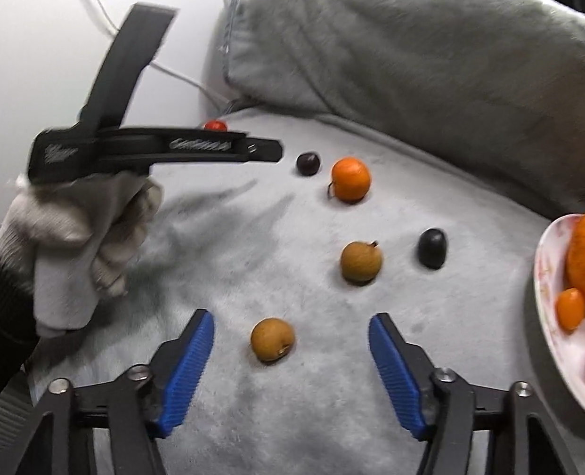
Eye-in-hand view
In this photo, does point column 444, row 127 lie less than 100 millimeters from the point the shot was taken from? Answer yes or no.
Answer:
no
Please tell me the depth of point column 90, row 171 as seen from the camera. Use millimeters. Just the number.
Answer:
114
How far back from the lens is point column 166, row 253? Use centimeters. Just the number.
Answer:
24.0
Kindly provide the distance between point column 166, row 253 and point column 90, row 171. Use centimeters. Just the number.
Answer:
13.5
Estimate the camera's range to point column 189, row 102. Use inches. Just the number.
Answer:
15.7
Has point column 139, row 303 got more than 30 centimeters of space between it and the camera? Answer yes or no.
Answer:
no
